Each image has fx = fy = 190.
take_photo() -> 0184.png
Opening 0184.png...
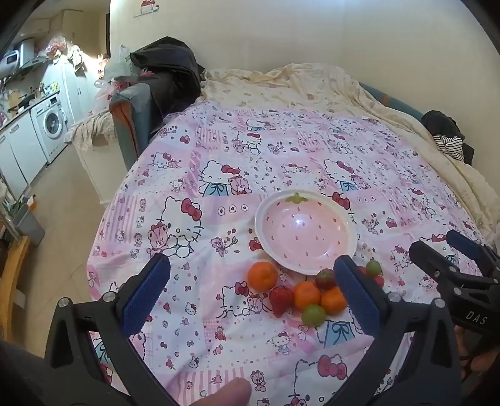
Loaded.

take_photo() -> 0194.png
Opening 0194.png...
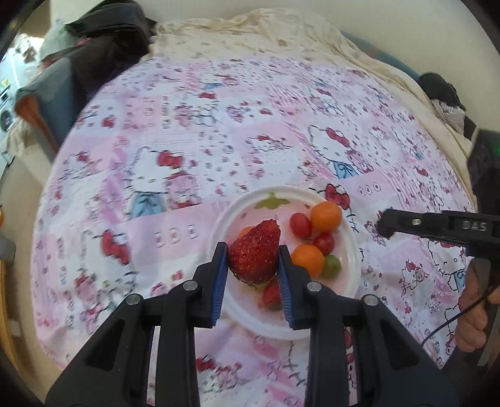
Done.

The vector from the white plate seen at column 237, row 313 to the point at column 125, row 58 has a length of 101.6 centimeters.
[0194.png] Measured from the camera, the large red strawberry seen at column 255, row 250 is 10.3 centimeters away.
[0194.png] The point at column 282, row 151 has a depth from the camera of 32.3 centimeters.
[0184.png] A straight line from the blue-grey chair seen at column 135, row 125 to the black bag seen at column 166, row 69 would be 72.8 centimeters long.
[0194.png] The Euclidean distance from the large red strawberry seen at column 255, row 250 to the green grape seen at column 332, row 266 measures 15.8 centimeters.
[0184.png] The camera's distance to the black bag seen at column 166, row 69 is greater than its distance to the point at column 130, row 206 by 52.7 centimeters.
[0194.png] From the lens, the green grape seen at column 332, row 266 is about 21.4 centimeters away.
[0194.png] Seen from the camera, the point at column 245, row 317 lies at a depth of 17.6 centimeters.
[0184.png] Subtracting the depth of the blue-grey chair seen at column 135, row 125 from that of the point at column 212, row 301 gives -18.2 centimeters.
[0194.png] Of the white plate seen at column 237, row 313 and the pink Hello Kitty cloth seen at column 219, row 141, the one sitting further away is the pink Hello Kitty cloth.
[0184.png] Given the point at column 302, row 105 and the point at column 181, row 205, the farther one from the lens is the point at column 302, row 105.
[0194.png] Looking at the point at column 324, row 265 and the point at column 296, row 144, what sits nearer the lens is the point at column 324, row 265.
